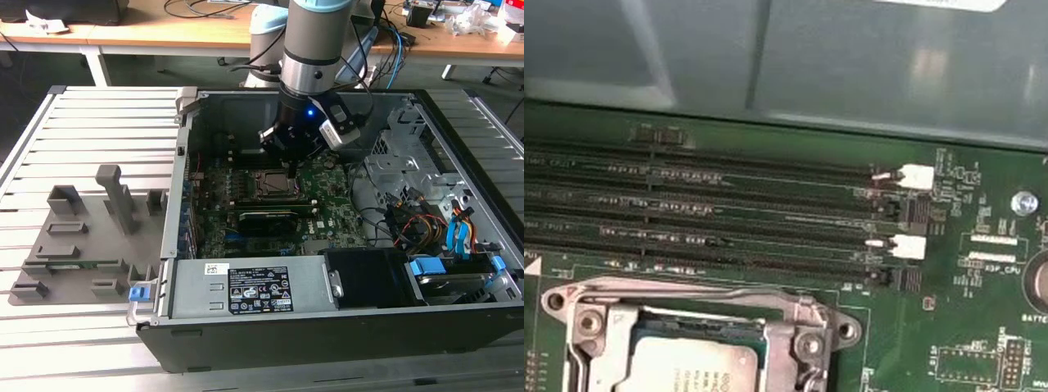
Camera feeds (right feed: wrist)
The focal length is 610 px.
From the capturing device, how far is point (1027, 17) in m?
0.102

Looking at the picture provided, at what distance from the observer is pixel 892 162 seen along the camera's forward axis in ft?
0.665

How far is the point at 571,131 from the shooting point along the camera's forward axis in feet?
0.643

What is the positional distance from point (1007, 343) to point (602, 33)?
158 millimetres

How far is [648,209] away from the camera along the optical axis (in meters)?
0.195

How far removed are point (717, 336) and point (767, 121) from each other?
7.2 centimetres

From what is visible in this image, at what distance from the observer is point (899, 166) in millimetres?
202

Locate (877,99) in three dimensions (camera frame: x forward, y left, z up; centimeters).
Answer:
(16.5, -2.3, 2.5)

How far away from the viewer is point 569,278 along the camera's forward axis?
0.633ft

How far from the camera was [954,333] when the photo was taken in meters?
0.204

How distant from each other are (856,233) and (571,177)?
0.094m

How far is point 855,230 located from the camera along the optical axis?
0.652 ft

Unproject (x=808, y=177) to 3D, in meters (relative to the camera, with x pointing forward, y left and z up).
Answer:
(0.200, -0.007, 0.005)

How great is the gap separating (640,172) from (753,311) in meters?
0.058

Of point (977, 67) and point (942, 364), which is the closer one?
point (977, 67)

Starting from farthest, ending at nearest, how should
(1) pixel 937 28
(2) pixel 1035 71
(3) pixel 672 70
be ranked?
(3) pixel 672 70, (2) pixel 1035 71, (1) pixel 937 28

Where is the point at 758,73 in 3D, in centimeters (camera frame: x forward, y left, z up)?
(14.9, 0.7, 2.9)

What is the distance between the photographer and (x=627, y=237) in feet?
0.638

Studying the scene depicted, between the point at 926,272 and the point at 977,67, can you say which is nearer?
the point at 977,67

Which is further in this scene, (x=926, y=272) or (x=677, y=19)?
(x=926, y=272)

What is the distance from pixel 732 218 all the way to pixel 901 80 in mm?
75

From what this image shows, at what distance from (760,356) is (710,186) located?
5.7 centimetres

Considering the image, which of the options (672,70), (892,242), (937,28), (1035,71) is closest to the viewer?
(937,28)
